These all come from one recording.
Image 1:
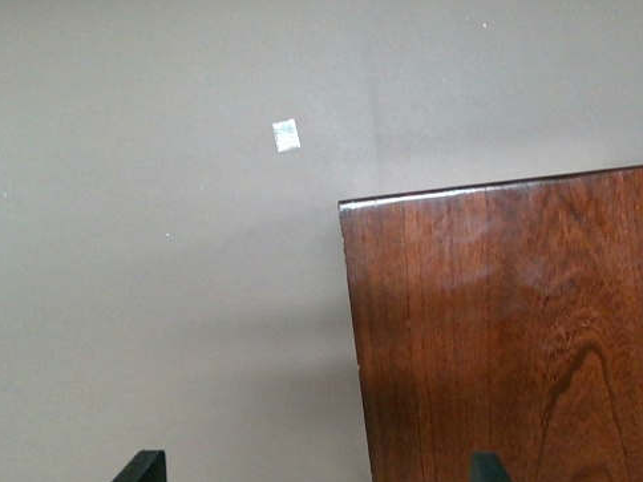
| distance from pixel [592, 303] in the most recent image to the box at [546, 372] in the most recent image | 5.5 cm. |
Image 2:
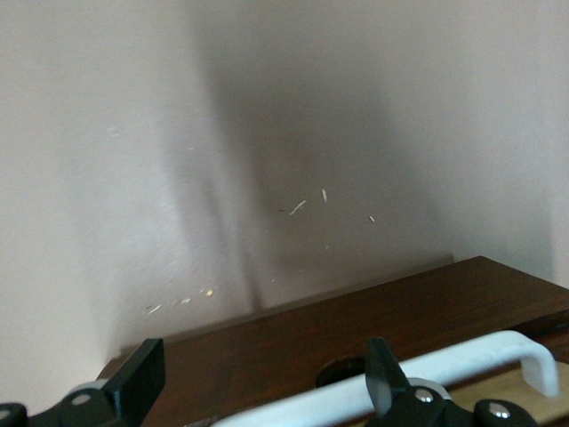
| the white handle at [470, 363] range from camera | 15.2 cm. |
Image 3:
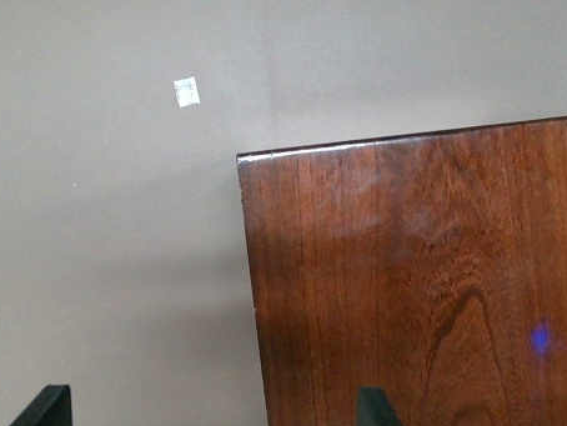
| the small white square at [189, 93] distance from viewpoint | 53.1 cm. |
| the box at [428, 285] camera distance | 35.3 cm. |
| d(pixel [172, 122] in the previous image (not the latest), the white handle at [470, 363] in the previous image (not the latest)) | 24.1 cm. |
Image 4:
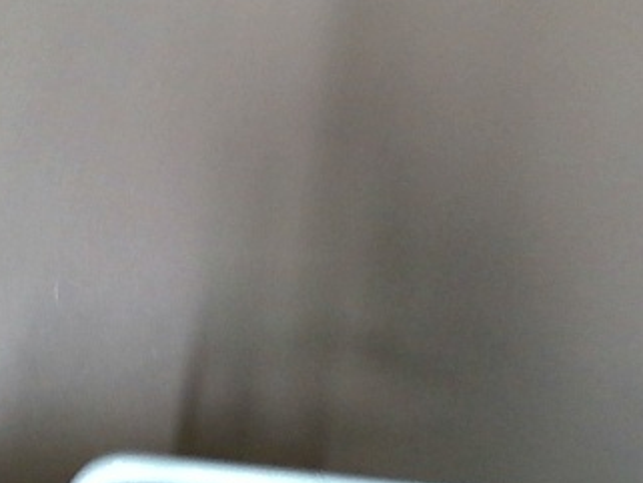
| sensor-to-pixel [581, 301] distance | 43.9 cm. |
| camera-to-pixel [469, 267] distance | 42.9 cm. |
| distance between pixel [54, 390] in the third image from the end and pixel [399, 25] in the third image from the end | 40.4 cm. |
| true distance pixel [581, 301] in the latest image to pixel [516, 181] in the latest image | 7.7 cm. |
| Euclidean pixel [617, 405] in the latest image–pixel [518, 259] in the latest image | 10.1 cm. |
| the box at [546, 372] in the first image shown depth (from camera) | 33.3 cm. |
